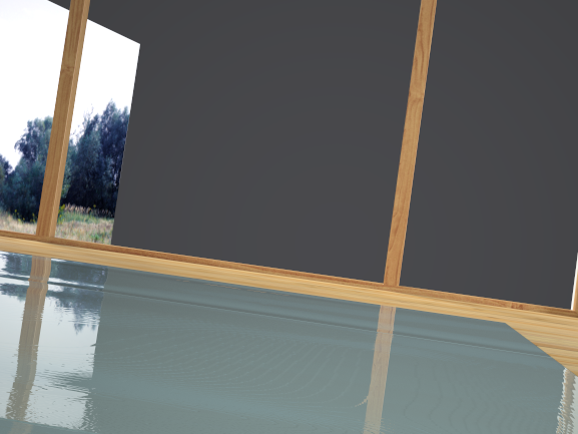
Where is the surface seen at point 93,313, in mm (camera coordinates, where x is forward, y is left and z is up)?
(1833, 397, -195)

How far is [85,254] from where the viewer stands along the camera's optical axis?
4169 mm

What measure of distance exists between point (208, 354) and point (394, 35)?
346 centimetres

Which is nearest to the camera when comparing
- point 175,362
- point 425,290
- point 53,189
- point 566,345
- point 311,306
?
point 175,362

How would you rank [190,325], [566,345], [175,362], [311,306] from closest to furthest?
[175,362] → [190,325] → [566,345] → [311,306]

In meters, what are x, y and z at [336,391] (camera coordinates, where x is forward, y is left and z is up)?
(1.26, -0.07, -0.25)

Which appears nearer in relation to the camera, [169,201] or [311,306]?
[311,306]

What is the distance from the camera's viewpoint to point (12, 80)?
4.92 meters

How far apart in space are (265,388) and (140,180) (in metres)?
3.69

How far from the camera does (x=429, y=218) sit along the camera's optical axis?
458cm

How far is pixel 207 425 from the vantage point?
95 cm

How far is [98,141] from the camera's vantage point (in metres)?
4.84

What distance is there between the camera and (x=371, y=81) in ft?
15.3

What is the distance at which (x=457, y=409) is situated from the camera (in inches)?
48.9

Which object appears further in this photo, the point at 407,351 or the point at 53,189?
the point at 53,189

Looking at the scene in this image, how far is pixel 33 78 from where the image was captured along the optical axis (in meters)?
4.90

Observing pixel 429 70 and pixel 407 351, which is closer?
pixel 407 351

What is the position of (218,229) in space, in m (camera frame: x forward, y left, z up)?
(4.73, 0.37, -0.06)

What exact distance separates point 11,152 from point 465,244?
2488mm

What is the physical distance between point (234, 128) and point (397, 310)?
6.21 feet

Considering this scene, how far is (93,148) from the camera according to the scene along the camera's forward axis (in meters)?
4.84

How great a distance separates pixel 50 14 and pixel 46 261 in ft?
6.89

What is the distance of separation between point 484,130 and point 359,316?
7.17 feet
